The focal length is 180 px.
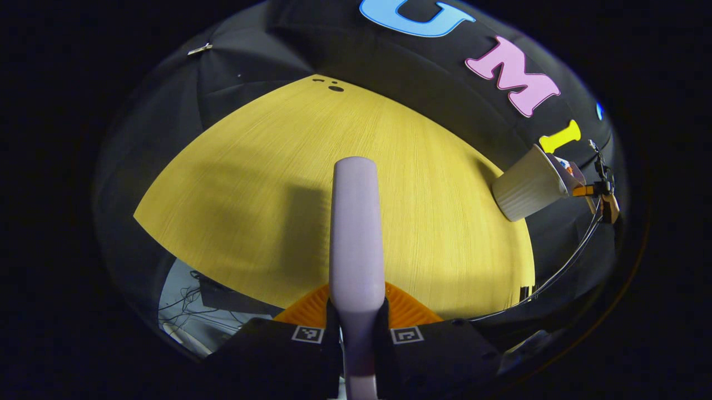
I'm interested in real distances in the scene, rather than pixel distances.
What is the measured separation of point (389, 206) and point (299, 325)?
0.24 metres

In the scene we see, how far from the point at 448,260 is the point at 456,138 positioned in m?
0.62

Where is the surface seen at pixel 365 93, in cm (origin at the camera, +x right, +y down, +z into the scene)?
(3.7, -45.8, 53.8)

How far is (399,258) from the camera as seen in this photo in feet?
0.79

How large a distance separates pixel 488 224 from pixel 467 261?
0.18m

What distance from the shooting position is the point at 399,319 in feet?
0.25

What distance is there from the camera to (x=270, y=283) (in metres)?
0.16

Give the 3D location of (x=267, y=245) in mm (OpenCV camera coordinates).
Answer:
(-103, 57, 185)

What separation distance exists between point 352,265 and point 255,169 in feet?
0.72

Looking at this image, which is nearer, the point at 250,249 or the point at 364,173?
the point at 364,173

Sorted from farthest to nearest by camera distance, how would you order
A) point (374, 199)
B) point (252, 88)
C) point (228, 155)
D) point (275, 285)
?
1. point (252, 88)
2. point (228, 155)
3. point (275, 285)
4. point (374, 199)

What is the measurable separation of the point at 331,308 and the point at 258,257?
0.12 m

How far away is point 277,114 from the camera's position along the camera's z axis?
0.31 m

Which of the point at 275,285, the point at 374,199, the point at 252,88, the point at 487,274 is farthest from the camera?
the point at 252,88

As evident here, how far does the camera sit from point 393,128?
0.44m

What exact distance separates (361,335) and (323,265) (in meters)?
0.12

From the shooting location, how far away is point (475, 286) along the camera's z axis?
26.0 cm

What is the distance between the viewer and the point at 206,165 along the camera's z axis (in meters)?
0.20

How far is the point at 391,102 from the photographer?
22.21 inches

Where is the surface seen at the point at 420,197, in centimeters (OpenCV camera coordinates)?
(12.7, -1.3, 32.9)

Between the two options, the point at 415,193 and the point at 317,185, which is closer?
the point at 317,185

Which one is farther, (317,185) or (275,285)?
(317,185)

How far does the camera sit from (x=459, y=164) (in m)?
0.48
